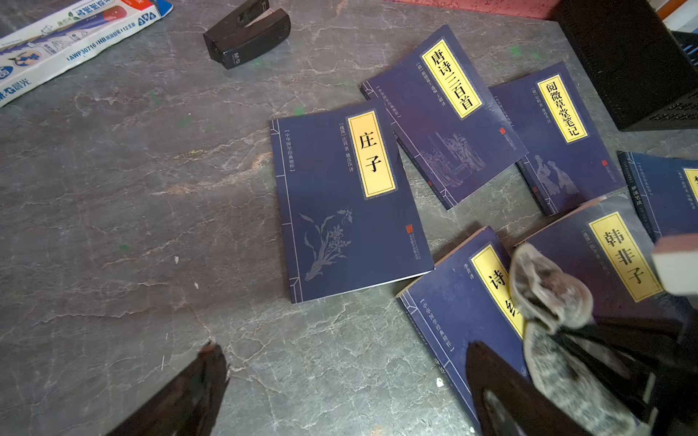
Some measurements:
Operator: To reach the black stapler, what x, y, z offset in m should be added to the fingertip position? Axes are the camera's: x right, y down, z forward.
Robot: (-0.123, -0.239, 0.186)
Operator: Tell me the x, y, z offset in m from the gripper's fingertips to the yellow title label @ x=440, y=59, along camera axes x right, y down, z forward.
Robot: (0.120, -0.238, 0.218)
